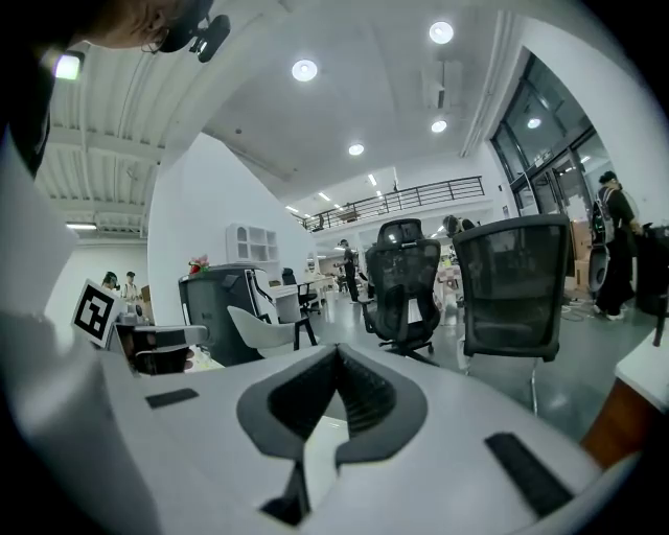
(1) Tell me the distance between the spot at pixel [303, 240] and the spot at pixel [388, 214]. Report lengths in m.
Solution: About 3.22 metres.
(2) Quick check: how far is the spot at pixel [445, 141] from the spot at pixel [222, 248] in m?
Solution: About 7.28 metres.
(3) Camera distance of the spot at pixel [442, 148] in m?
Solution: About 4.39 metres.
